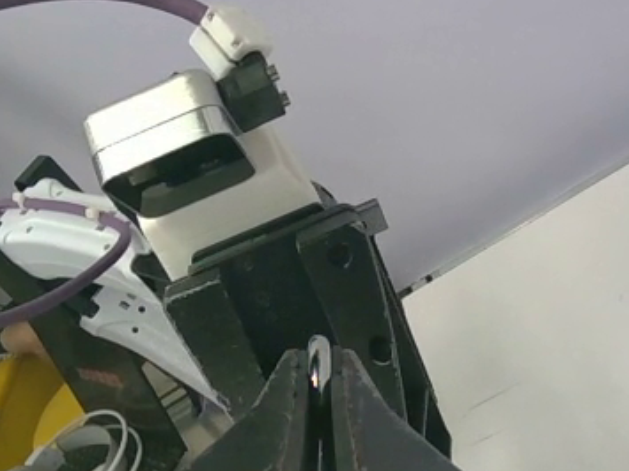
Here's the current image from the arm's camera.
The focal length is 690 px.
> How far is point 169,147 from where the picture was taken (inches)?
The camera is 7.9 in from point 169,147.
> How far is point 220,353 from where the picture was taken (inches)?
The camera is 8.8 in from point 220,353.
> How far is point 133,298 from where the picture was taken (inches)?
The camera is 21.7 in from point 133,298.
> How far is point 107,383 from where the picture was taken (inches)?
The camera is 38.5 in from point 107,383.
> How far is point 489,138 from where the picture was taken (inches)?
The camera is 32.8 in from point 489,138.
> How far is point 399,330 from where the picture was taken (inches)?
The camera is 9.1 in from point 399,330.
